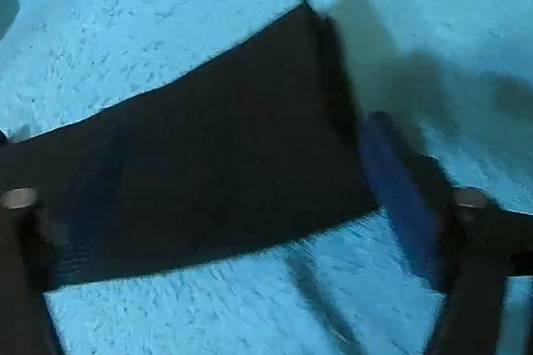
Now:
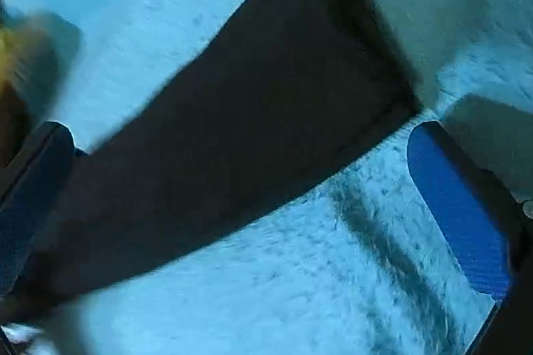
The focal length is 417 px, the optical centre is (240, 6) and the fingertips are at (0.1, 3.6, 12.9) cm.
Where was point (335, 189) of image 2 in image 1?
[289, 256]
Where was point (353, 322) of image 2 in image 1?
out of view
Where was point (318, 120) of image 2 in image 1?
[284, 188]
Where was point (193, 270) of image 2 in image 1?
[123, 295]
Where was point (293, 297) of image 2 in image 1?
[230, 341]
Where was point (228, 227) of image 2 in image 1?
[169, 263]
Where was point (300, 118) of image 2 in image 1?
[265, 181]
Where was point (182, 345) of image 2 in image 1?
out of view
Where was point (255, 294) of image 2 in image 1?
[190, 330]
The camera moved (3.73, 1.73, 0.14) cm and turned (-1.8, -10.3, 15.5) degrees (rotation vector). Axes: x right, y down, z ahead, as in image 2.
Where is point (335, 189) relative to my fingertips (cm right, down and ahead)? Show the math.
In image 1: (289, 256)
Lens distortion: too large to triangulate
Estimated depth ≈ 14.9 cm
Right of the camera ≈ 3.7 cm
Down from the camera ≈ 7.2 cm
From the fingertips = (right, down, depth) - fingertips = (3.7, 7.2, 14.9) - (0.1, 3.6, 12.9) = (3.6, 3.6, 2.0) cm
Between the fingers? no
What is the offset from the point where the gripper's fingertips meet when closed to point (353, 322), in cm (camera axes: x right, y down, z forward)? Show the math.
In image 1: out of view, so can't triangulate
Estimated depth ≈ 11.0 cm
Right of the camera ≈ 3.9 cm
Down from the camera ≈ 11.0 cm
From the fingertips = (right, down, depth) - fingertips = (3.9, 11.0, 11.0) - (0.1, 3.6, 12.9) = (3.8, 7.4, -1.9) cm
Between the fingers? no
